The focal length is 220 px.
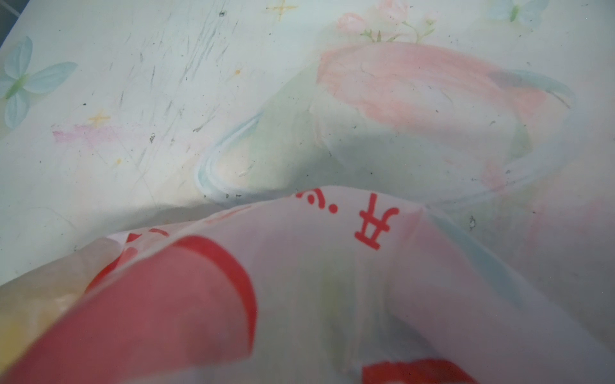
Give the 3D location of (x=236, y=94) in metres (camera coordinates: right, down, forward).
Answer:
(-0.066, -0.086, 0.188)

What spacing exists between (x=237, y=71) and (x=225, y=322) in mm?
189

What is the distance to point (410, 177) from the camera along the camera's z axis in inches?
5.90

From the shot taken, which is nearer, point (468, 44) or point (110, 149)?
point (468, 44)

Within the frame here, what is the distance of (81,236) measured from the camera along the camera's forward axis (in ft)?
0.567

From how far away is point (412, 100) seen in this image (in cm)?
16.4

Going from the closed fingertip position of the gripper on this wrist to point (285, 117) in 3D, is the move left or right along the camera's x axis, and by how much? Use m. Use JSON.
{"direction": "left", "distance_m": 0.021}

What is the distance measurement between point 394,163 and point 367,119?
3.9 centimetres

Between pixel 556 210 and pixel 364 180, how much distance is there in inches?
4.62

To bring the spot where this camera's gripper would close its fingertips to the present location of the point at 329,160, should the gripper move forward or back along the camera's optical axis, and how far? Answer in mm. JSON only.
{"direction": "forward", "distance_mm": 67}

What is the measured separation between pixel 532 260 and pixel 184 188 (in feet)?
0.787

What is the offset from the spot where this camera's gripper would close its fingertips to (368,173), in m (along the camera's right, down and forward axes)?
(0.041, -0.069, 0.060)

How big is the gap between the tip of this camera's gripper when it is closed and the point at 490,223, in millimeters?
127

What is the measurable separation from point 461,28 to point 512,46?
3.9 centimetres

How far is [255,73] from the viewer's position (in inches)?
7.52

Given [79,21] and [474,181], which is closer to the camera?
[474,181]

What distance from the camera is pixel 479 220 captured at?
0.451 ft

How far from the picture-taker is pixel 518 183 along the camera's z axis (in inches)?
5.52

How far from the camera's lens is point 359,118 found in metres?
0.166

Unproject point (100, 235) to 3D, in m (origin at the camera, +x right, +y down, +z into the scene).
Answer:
(-0.168, 0.026, 0.171)

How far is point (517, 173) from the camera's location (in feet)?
0.465

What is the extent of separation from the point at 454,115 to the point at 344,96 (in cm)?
8.1

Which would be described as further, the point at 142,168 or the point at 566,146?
the point at 142,168

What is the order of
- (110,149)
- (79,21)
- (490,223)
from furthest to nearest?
(79,21) > (110,149) > (490,223)

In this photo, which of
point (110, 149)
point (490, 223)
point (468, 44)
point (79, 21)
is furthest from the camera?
point (79, 21)

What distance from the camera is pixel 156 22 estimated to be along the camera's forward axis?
22.5cm

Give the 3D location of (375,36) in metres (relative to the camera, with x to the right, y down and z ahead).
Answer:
(0.054, -0.132, 0.184)
